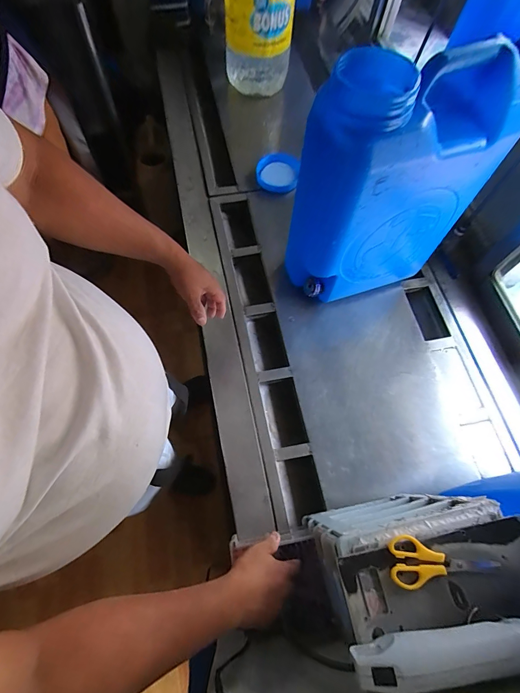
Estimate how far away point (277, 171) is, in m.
0.921
